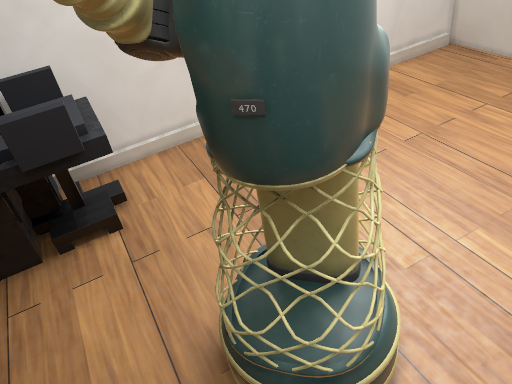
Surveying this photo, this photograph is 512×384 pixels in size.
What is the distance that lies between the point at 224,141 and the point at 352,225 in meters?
0.548

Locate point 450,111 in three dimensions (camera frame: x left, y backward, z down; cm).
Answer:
(-116.1, -249.4, -48.0)

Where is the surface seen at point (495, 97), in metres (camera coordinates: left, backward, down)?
(-1.462, -2.551, -0.577)

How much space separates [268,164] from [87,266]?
4.546 feet

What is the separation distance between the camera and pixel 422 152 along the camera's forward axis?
219.5cm

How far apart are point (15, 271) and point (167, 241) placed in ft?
2.264

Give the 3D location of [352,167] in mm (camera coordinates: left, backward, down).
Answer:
(-245, -1062, -62)

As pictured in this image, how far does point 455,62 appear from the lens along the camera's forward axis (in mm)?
3050

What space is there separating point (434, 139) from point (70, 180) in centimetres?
188.8

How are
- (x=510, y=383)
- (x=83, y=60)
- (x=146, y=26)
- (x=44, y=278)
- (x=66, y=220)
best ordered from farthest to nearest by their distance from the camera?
(x=83, y=60)
(x=66, y=220)
(x=44, y=278)
(x=510, y=383)
(x=146, y=26)

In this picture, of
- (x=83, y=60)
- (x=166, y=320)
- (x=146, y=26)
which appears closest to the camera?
(x=146, y=26)

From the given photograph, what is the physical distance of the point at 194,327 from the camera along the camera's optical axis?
1517 millimetres

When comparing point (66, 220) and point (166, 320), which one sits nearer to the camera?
point (166, 320)

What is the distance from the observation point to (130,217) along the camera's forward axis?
6.915 feet

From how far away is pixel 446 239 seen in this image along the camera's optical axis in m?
1.682

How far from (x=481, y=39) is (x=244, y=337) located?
3015mm

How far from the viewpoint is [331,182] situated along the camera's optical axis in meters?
1.082

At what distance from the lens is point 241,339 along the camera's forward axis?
110.5 centimetres

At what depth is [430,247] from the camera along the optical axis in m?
1.660

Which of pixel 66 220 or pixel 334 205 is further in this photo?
pixel 66 220

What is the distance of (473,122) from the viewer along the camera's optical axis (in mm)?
2358

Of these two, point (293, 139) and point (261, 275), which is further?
point (261, 275)

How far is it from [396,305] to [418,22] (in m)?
2.583
